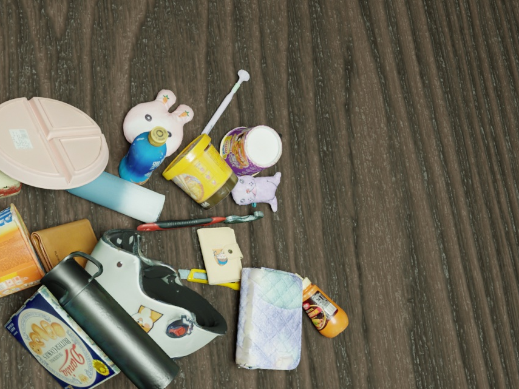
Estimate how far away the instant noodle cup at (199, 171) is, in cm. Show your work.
Opposite edges: (181, 150), (227, 195)
Real size ≈ 12.7 cm
Size in pixels = sqrt((227 - 181)^2 + (195 - 150)^2) = 64 px
Focal length ≈ 560 px
Depth = focal length * real size / size in pixels = 560 * 12.7 / 64 = 111.1 cm
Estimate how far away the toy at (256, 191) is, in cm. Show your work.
Opposite edges: (231, 191), (275, 191)
Real size ≈ 9.2 cm
Size in pixels = 275 - 231 = 44 px
Depth = focal length * real size / size in pixels = 560 * 9.2 / 44 = 117.1 cm
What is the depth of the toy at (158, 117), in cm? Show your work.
Opposite edges: (124, 135), (193, 111)
Real size ≈ 14.9 cm
Size in pixels = sqrt((193 - 124)^2 + (135 - 111)^2) = 73 px
Depth = focal length * real size / size in pixels = 560 * 14.9 / 73 = 114.3 cm
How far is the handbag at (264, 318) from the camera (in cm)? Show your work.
Opposite edges: (273, 268), (267, 369)
Real size ≈ 19.8 cm
Size in pixels = sqrt((273 - 267)^2 + (369 - 268)^2) = 101 px
Depth = focal length * real size / size in pixels = 560 * 19.8 / 101 = 109.8 cm
